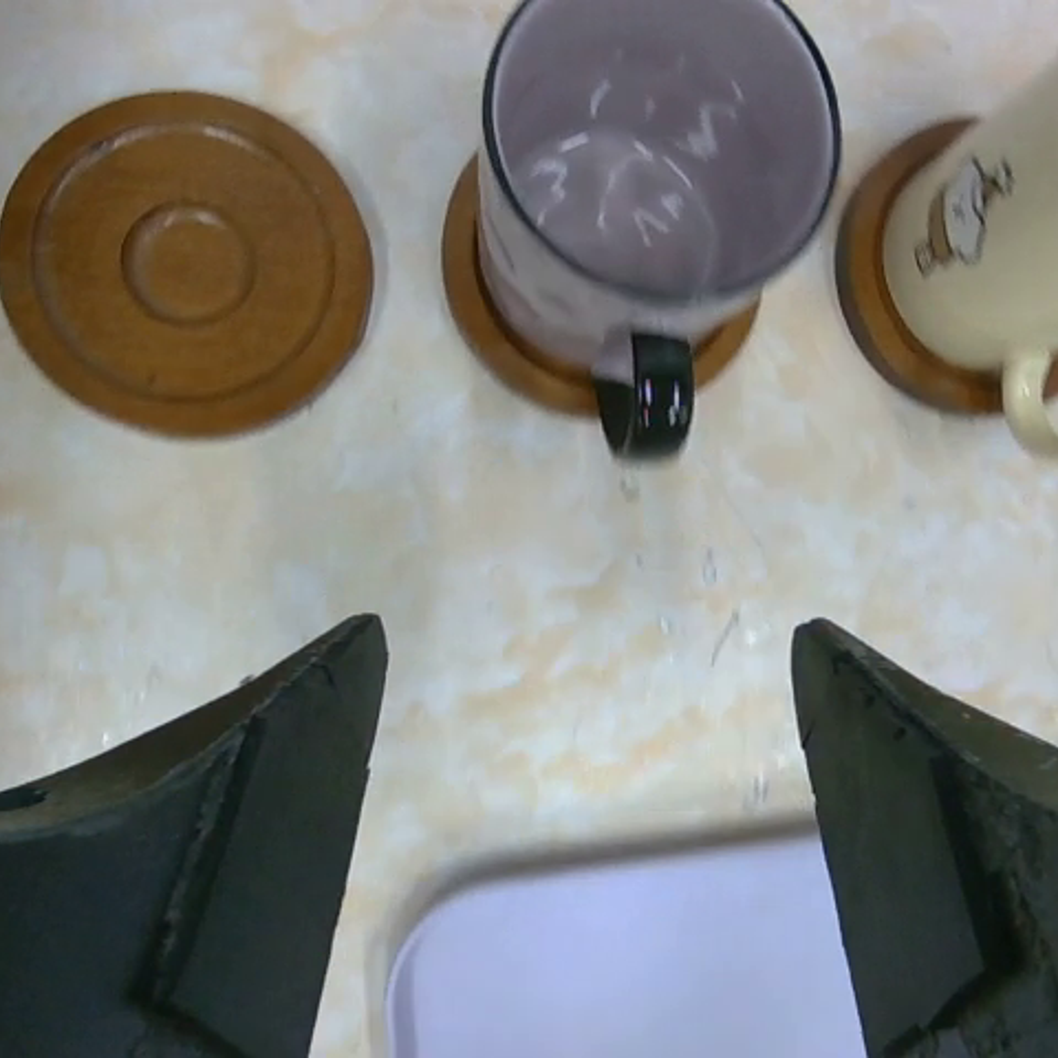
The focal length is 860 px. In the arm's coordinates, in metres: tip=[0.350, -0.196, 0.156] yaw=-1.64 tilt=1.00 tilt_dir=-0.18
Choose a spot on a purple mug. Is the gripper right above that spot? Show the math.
Purple mug: at (664, 144)
Going straight down, the gripper lands at: (524, 637)
Error right in the image ≈ 0.040 m
Error up in the image ≈ 0.152 m
Image right, in the arm's axes = (cos(yaw), sin(yaw)) = (cos(-1.64), sin(-1.64)) = (-0.069, -0.998)
Image up, in the arm's axes = (-sin(yaw), cos(yaw)) = (0.998, -0.069)
Move = error right × image right + error up × image up = 0.040 × (-0.069, -0.998) + 0.152 × (0.998, -0.069) = (0.149, -0.050) m
Target = tip + move = (0.350, -0.196) + (0.149, -0.050) = (0.499, -0.246) m
Length of the move = √(0.149² + (-0.050)²) = 0.157 m
Lined up (within 0.02 m)? 0.157 ≥ 0.02, so no
